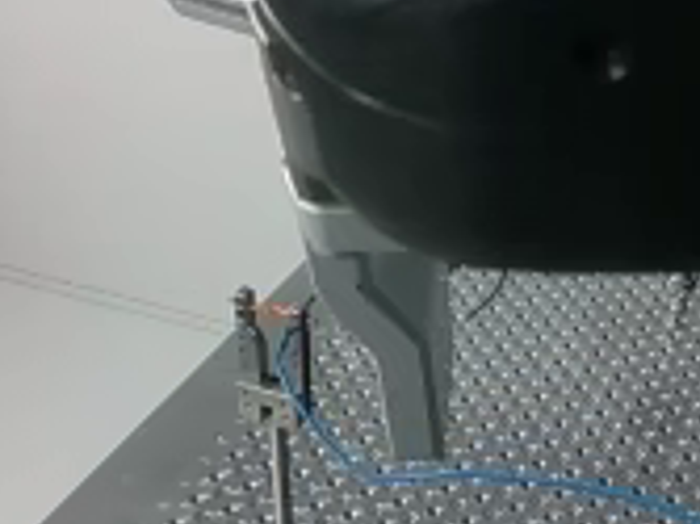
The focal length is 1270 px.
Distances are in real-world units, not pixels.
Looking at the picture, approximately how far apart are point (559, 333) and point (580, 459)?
0.127 metres

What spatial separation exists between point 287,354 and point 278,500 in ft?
0.294

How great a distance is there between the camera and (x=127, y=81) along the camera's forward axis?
6.028 ft

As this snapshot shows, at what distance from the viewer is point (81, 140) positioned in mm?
1929

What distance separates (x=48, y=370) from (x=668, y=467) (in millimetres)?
1387

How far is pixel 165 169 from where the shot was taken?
1890 millimetres

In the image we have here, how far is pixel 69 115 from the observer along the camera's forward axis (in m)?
1.914

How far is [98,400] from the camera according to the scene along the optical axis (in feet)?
6.199

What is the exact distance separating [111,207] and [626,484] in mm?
1381

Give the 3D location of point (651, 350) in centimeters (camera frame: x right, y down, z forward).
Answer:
(19.5, 5.6, 81.1)

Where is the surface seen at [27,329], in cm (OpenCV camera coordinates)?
(-48.0, 10.5, 204.5)

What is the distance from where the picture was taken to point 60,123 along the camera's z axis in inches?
76.03

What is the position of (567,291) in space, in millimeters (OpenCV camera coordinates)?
(149, 19, 871)

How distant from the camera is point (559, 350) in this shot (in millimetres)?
814

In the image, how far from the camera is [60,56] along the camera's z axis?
186.6 cm

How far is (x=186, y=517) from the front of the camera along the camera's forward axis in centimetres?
69.1
